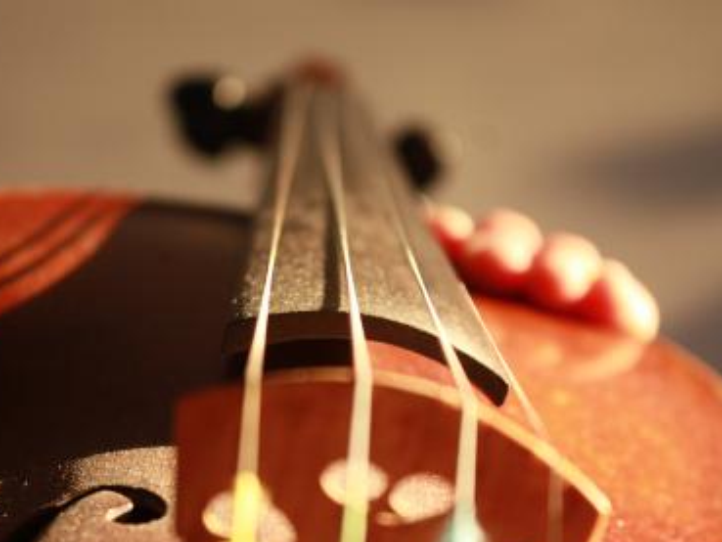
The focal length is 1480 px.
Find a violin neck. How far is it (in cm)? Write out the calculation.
Pixel: (374, 233)
Opposite edges: (284, 96), (492, 398)
Size in the image = sqrt((492 - 284)**2 + (398 - 96)**2) = 367 px
True size ~ 8.4 cm
Distance = focal length * true size / size in the image = 1480 * 8.4 / 367 = 33.9 cm
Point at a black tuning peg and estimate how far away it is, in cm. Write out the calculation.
Pixel: (220, 112)
Opposite edges: (171, 96), (267, 130)
Size in the image = sqrt((267 - 171)**2 + (130 - 96)**2) = 102 px
True size ~ 4.0 cm
Distance = focal length * true size / size in the image = 1480 * 4.0 / 102 = 58.0 cm
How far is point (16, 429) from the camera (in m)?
0.309
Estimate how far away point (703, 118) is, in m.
0.742
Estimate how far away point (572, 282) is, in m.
0.414
